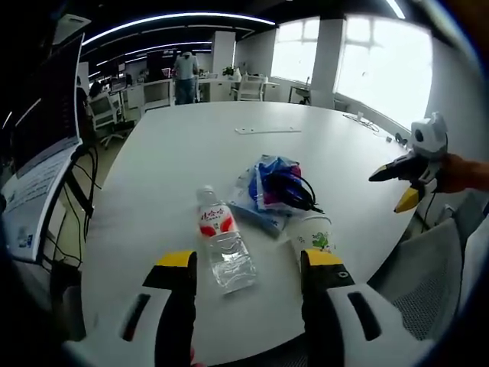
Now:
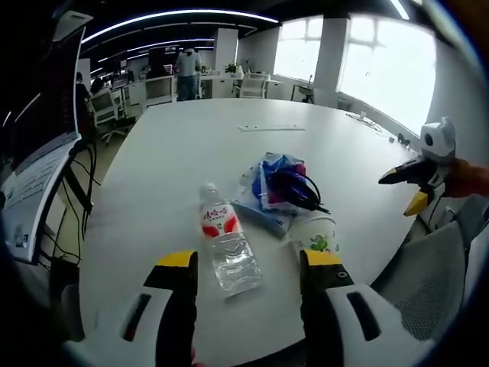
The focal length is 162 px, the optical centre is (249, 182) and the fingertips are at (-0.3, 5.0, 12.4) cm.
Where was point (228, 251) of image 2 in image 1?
[224, 249]
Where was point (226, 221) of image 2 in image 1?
[222, 221]
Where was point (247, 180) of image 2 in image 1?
[244, 182]
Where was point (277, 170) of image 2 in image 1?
[272, 172]
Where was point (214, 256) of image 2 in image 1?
[211, 255]
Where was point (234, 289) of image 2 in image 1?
[231, 286]
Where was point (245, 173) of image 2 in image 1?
[241, 176]
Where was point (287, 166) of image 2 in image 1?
[282, 168]
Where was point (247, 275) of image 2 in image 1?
[242, 273]
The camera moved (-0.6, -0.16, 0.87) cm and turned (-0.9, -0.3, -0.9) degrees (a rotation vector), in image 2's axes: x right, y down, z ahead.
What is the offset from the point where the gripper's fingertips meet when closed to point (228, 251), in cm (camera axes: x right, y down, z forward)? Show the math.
Match in image 1: (224, 249)
Lens distortion: small
With the camera's turn undone = (224, 249) rotated by (0.9, 0.3, 0.9) degrees = (224, 246)
Parallax in y = 246 − 251 = -5 px, too small to triangulate
Estimated depth ≈ 17.3 cm
Right of the camera ≈ -2.4 cm
Down from the camera ≈ 7.9 cm
Offset = (right, down, depth) − fingertips = (-2.4, 7.9, 17.3) − (-0.3, 5.0, 12.4) = (-2.1, 2.9, 4.9) cm
Is that point where the fingertips would close? no
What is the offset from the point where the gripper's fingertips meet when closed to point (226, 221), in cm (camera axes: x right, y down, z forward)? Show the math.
Match in image 1: (222, 221)
Lens distortion: small
With the camera's turn undone = (222, 221) rotated by (0.9, 0.3, 0.9) degrees = (222, 218)
Parallax in x = 222 − 226 = -4 px, too small to triangulate
Estimated depth ≈ 19.5 cm
Right of the camera ≈ -2.9 cm
Down from the camera ≈ 4.9 cm
Offset = (right, down, depth) − fingertips = (-2.9, 4.9, 19.5) − (-0.3, 5.0, 12.4) = (-2.6, -0.1, 7.1) cm
Is that point where the fingertips would close? no
